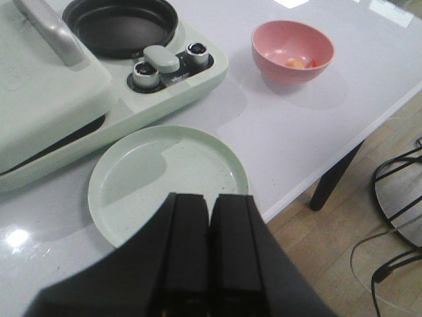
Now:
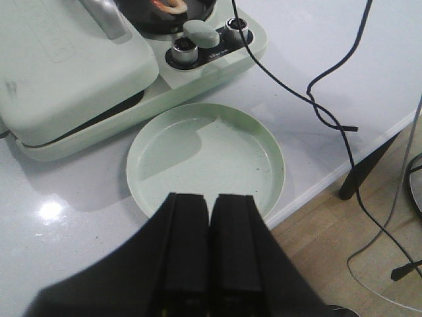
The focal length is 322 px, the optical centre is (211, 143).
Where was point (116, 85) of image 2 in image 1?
[74, 112]
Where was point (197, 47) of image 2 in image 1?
[158, 72]
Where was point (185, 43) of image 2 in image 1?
[146, 68]
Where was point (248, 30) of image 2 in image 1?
[209, 54]
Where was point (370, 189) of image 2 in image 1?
[339, 199]
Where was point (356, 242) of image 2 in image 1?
[329, 252]
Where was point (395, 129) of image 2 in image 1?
[351, 143]
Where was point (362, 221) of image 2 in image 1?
[333, 231]
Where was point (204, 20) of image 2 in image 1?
[164, 45]
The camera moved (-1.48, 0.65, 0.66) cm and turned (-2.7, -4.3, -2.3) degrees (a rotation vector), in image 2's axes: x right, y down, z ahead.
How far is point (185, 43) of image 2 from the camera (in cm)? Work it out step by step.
Same point in image 1: (146, 68)
Lens distortion: small
With the camera's turn undone = (146, 68) rotated by (2.7, 4.3, 2.3) degrees = (174, 51)
Parallax in x = 174 - 185 = -11 px
Pixels from centre = 174 - 211 = -37 px
Depth = (focal length * move right - pixels from centre * move ahead) / parallax = (322 * (-1.48) - (-37) * 0.66) / (-11) = (-476.56 - (-24.42)) / (-11) = -452.14 / (-11) = 41.1 cm
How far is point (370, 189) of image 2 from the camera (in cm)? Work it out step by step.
Same point in image 1: (339, 199)
Lens distortion: small
With the camera's turn undone = (339, 199) rotated by (2.7, 4.3, 2.3) degrees = (365, 191)
Parallax in x = 365 - 370 = -5 px, too small to triangulate
Estimated depth: about 128.6 cm
